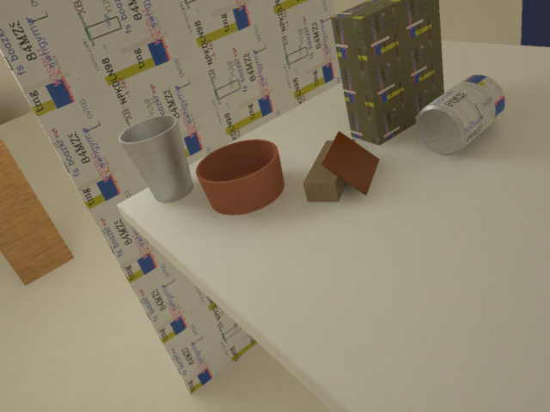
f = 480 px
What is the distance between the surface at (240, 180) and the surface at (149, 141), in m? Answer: 0.15 metres
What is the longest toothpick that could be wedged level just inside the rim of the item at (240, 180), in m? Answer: 0.11 metres
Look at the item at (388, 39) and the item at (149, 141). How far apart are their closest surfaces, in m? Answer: 0.25 metres
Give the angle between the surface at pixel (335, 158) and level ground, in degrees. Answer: 43 deg
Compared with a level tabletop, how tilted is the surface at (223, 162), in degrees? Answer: 86 deg
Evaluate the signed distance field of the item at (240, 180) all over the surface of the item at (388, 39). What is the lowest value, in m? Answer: 0.14 metres
